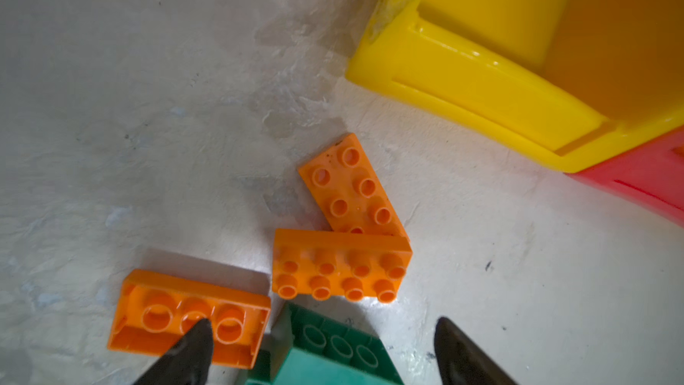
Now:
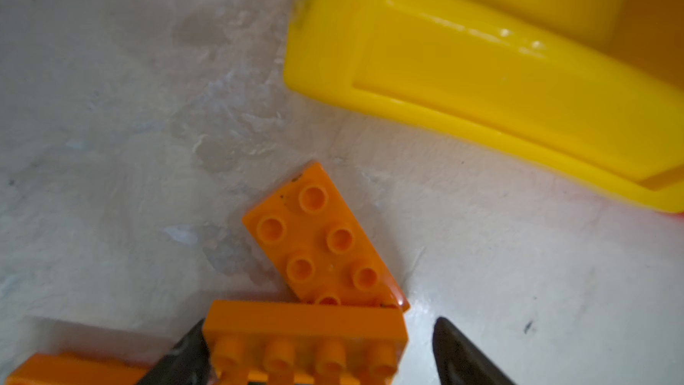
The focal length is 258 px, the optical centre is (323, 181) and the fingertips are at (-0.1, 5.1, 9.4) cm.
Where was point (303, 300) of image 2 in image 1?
[339, 230]
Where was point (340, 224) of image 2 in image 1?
[368, 176]
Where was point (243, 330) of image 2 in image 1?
[301, 245]
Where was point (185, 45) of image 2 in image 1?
[264, 44]
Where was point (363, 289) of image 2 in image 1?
[380, 223]
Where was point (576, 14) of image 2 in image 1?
[523, 45]
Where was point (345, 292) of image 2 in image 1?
[368, 226]
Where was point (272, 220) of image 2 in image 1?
[323, 170]
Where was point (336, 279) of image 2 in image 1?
[362, 216]
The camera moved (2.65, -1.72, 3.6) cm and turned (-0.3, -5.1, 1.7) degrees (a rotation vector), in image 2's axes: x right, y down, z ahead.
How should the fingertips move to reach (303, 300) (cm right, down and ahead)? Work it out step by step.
Match in image 1: (339, 230)
Lens distortion: small
Without the rotation = (339, 230) rotated by (0.3, 5.1, -1.7) degrees = (364, 228)
Disparity in y = 228 - 300 = -72 px
Pixels from centre = 228 - 181 = 47 px
Depth = (focal length × move down - pixels from centre × move ahead) / disparity = (258 × (-1.72) - 47 × 3.6) / (-72) = (-443.76 - 169.2) / (-72) = -612.96 / (-72) = 8.5 cm
Right of the camera ≈ -0.7 cm
Down from the camera ≈ 3.7 cm
From the fingertips = (right, down, depth) - fingertips = (-0.7, 3.7, 8.5) - (-0.1, 5.1, 9.4) = (-0.6, -1.4, -0.9) cm
Between the fingers? maybe
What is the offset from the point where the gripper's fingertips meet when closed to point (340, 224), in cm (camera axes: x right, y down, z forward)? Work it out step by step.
Match in image 1: (368, 176)
Lens distortion: small
Without the rotation = (368, 176) rotated by (0.3, 5.1, -1.7) degrees = (392, 173)
Disparity in x = 392 - 340 = 52 px
Pixels from centre = 392 - 323 = 69 px
Depth = (focal length × move right - pixels from centre × move ahead) / disparity = (258 × 2.65 - 69 × 3.6) / 52 = (683.7 - 248.4) / 52 = 435.3 / 52 = 8.4 cm
Right of the camera = (x - centre x) × depth / focal length = (340 - 323) × 8.4 / 258 = 0.6 cm
Down from the camera = (y - centre y) × depth / focal length = (224 - 181) × 8.4 / 258 = 1.4 cm
From the fingertips = (right, down, depth) - fingertips = (0.6, 1.4, 8.4) - (-0.1, 5.1, 9.4) = (0.7, -3.7, -1.0) cm
Between the fingers? no
